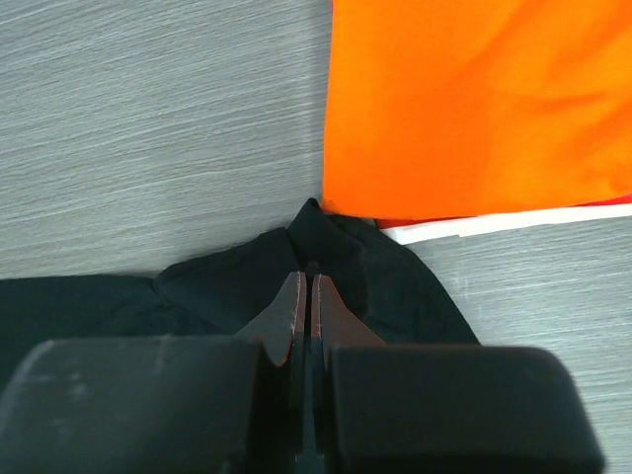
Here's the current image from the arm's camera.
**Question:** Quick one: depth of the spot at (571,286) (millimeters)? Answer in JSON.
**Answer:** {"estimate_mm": 283}

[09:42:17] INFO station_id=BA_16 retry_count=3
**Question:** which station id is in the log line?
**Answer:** BA_16

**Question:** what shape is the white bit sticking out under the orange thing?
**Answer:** long thin strip

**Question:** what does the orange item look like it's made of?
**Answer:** It looks like smooth fabric.

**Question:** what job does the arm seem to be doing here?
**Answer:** handling or folding cloth

